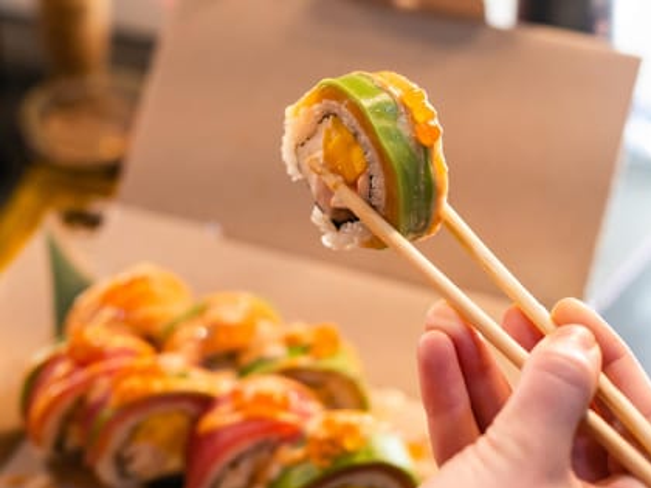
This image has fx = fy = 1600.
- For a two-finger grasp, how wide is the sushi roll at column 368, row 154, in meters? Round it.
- ~0.05m
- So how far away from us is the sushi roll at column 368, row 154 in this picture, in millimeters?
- ~417mm
